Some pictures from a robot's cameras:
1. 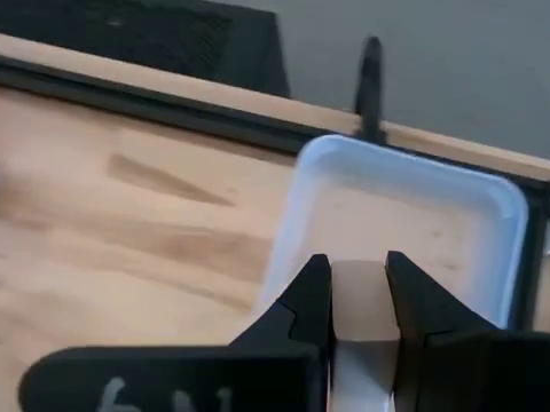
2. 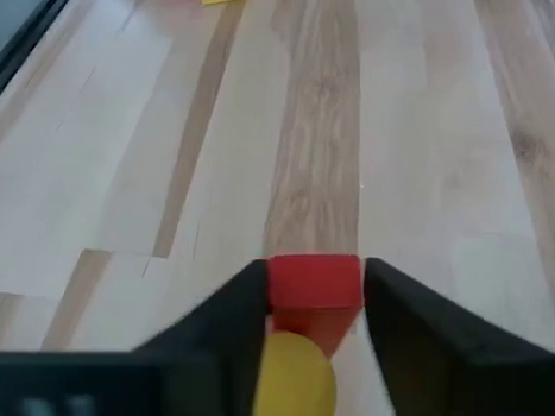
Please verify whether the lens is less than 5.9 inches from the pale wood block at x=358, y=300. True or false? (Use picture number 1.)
True.
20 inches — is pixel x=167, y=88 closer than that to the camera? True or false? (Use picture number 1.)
True.
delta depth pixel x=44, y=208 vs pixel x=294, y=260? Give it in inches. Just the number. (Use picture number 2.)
4.2
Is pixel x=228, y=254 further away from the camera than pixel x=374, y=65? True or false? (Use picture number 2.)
False.
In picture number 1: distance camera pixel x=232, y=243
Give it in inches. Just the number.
10.8
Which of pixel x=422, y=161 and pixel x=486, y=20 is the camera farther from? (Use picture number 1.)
pixel x=486, y=20
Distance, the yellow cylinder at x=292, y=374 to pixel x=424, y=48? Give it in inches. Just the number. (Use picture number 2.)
9.9
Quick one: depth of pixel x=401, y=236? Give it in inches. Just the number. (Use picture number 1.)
10.0
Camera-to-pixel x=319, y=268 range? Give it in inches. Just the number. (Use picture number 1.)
3.6
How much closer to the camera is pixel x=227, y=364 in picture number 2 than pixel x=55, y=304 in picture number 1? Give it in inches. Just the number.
8.7
